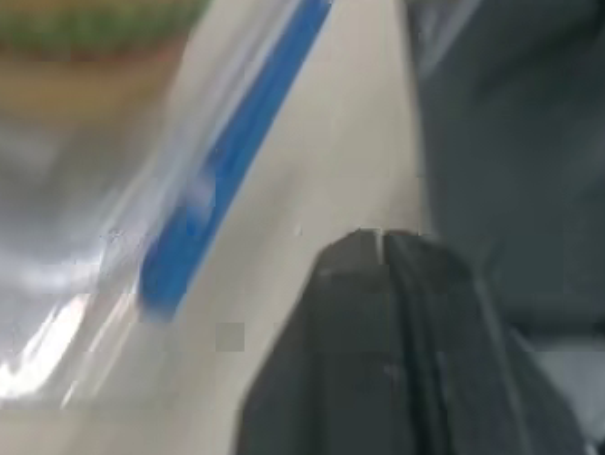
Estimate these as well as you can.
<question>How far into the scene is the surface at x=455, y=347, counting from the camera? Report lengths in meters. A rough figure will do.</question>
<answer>0.07 metres</answer>
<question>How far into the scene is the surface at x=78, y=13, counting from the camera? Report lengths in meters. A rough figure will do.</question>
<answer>0.18 metres</answer>
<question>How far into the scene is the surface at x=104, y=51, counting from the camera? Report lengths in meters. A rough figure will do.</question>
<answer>0.19 metres</answer>
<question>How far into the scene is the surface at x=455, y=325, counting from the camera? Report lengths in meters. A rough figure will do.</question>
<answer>0.07 metres</answer>
